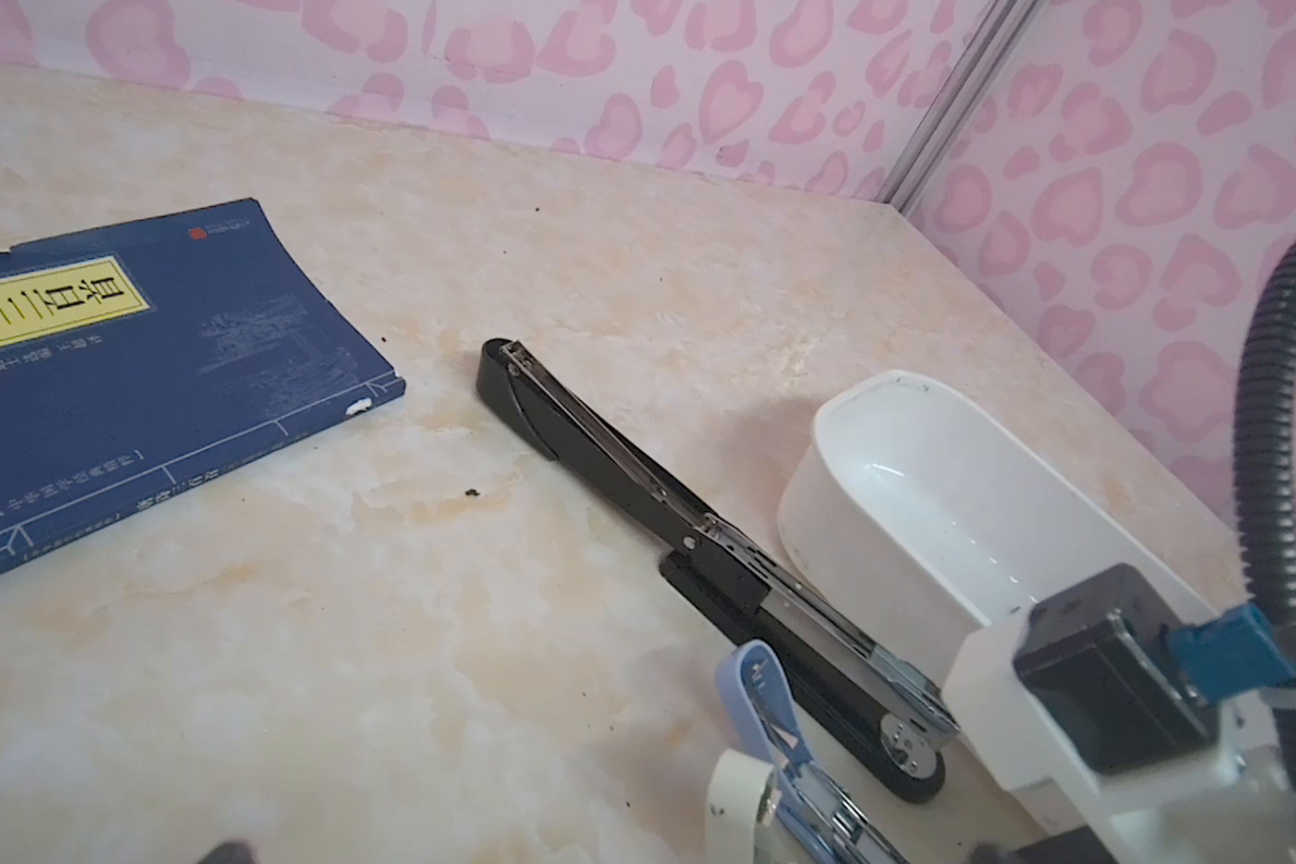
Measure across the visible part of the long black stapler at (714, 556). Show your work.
Real size ≈ 28.5 cm
Opposite edges: (483, 345), (941, 764)
Size in the image = √((941 − 483)² + (764 − 345)²) = 621 px
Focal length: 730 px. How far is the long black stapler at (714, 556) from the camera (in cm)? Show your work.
Depth = focal length × real size / size in the image = 730 × 28.5 / 621 = 33.5 cm
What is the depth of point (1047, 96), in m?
0.772
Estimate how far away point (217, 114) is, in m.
0.481
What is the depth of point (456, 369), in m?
0.399
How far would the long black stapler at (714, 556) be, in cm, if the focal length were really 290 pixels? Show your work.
Depth = focal length × real size / size in the image = 290 × 28.5 / 621 = 13.3 cm
